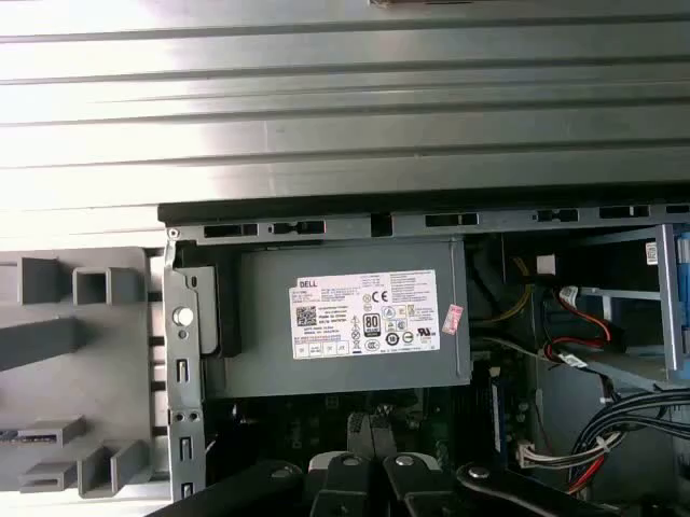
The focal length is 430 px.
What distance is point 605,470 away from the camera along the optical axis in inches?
15.31

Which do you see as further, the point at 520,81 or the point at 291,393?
the point at 520,81

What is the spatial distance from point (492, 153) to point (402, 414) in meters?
0.246

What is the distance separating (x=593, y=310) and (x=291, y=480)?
11.91 inches

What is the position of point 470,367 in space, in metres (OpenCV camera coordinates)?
(0.067, 0.055, 0.226)

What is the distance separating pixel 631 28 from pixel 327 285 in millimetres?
402

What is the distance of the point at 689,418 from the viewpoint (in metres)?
0.297

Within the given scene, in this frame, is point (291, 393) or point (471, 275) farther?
point (471, 275)

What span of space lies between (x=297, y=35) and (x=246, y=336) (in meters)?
0.299

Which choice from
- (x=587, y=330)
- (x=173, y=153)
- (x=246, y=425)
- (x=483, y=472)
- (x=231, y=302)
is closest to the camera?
(x=483, y=472)

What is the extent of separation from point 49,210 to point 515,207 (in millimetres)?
390

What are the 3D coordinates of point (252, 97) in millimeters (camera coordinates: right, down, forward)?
(-82, -152, 387)

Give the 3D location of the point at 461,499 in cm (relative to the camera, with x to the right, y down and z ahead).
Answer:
(2.6, 5.2, 9.4)

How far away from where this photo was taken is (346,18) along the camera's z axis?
0.391 m

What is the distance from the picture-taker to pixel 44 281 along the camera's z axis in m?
0.356

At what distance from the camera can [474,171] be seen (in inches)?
15.29

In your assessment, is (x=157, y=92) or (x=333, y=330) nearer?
(x=333, y=330)

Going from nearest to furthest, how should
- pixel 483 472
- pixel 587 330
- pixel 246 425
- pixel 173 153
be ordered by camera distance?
1. pixel 483 472
2. pixel 587 330
3. pixel 246 425
4. pixel 173 153

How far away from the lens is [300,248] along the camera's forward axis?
0.739 ft

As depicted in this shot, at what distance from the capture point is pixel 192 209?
0.693 feet

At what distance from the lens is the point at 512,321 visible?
377 millimetres

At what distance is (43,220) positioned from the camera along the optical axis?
1.249 ft

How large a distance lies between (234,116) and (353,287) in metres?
0.241
